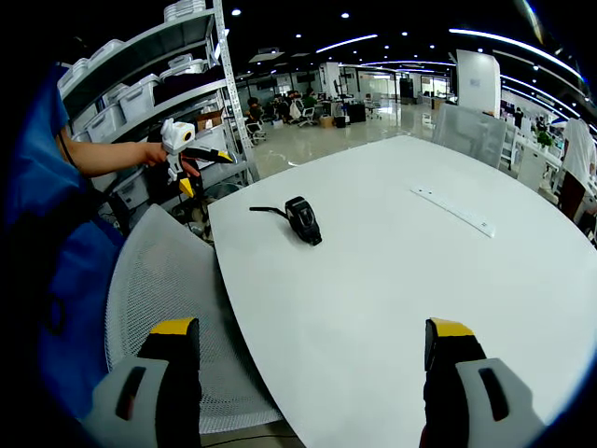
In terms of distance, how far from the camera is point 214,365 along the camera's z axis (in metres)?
0.222

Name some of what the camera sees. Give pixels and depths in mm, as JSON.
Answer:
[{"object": "tape measure", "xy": [305, 219], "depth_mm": 418}]

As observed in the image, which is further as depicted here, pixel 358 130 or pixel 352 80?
pixel 352 80

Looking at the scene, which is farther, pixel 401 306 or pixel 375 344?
pixel 401 306

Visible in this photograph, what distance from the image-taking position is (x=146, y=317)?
0.185m

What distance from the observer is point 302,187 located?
2.149ft

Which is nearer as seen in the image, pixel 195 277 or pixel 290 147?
pixel 195 277

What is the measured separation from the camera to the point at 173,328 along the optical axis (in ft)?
0.250

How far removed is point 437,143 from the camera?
917 mm

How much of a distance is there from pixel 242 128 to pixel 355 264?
1.038m

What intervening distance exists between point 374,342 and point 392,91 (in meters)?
7.563

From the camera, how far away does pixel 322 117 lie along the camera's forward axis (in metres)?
4.517

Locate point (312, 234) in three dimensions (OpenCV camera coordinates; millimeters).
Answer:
(13, 13, 430)

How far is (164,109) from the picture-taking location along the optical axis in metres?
0.718

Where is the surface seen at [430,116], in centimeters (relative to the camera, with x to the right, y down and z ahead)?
(376.0, -340.2, 441.3)

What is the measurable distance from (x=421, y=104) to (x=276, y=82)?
4895 millimetres

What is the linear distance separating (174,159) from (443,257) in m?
0.635

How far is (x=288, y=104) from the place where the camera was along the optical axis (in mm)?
5203
